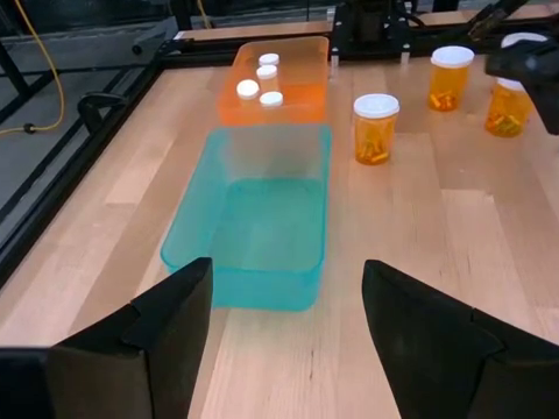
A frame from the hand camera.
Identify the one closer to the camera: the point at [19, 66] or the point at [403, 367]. The point at [403, 367], by the look of it.
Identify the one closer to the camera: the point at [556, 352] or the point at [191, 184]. The point at [556, 352], by the look of it.
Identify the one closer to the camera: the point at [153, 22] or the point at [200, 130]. The point at [200, 130], by the look of it.
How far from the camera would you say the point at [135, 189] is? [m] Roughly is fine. It's about 0.45 m away.
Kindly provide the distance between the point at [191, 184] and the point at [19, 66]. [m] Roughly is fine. It's about 3.57 m.
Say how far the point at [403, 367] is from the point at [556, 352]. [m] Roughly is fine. About 0.03 m.
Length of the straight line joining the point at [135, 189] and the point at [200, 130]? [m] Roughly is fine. Around 0.13 m, point to point.
